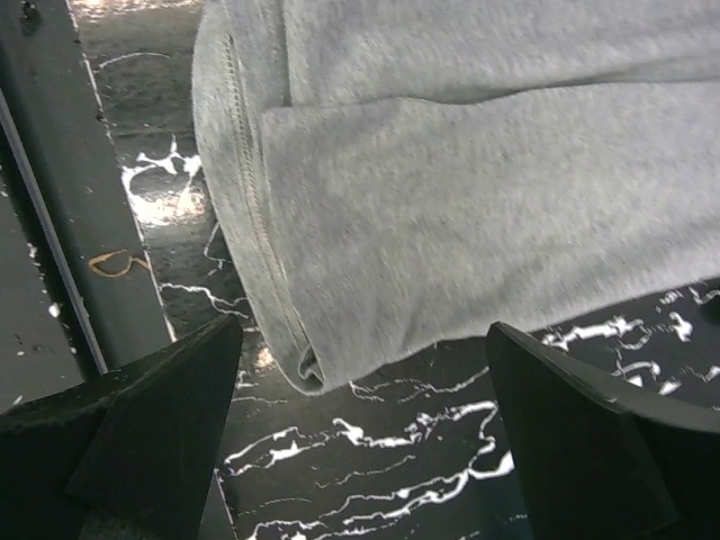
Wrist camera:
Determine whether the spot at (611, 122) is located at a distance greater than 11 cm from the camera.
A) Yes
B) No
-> A)
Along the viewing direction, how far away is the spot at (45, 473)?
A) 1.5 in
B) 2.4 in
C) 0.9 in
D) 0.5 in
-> B)
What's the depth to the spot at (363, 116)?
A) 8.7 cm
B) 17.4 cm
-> B)
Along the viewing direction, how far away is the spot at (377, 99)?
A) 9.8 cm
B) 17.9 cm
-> B)
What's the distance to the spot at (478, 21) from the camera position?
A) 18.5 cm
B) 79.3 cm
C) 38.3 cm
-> A)
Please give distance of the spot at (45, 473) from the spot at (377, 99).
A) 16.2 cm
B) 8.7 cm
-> A)
